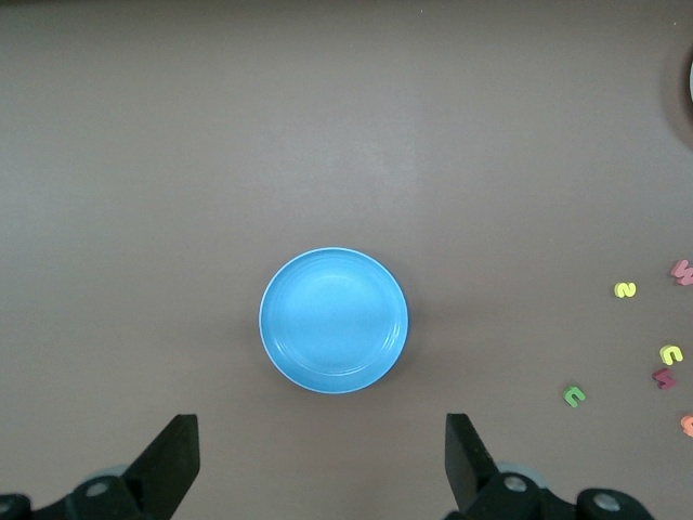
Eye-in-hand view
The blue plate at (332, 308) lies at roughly 574mm from the camera.
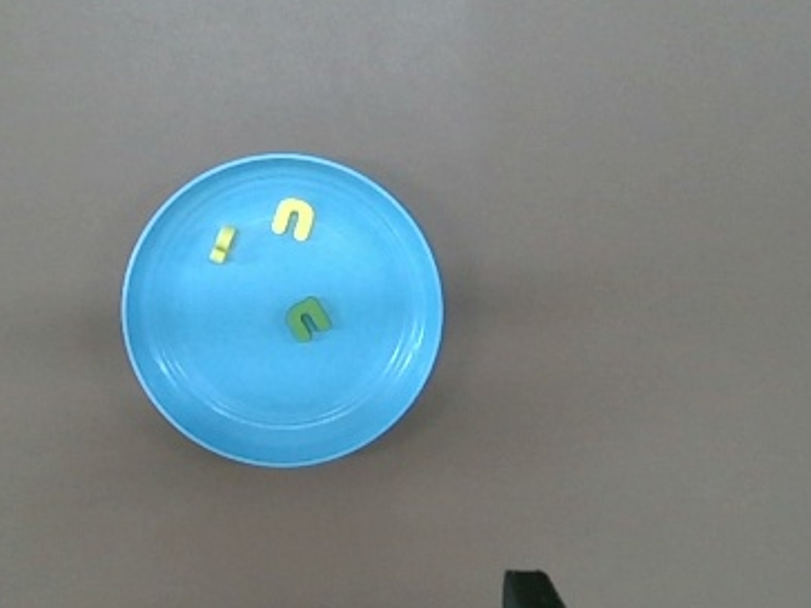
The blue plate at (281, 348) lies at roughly 555mm from the camera.
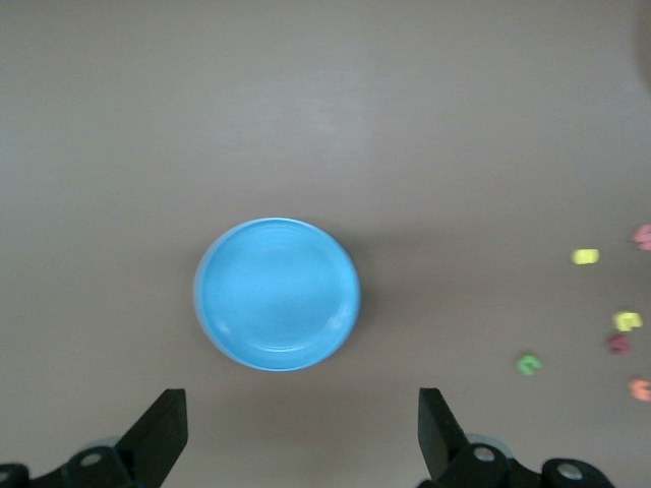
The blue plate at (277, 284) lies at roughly 501mm from the camera.
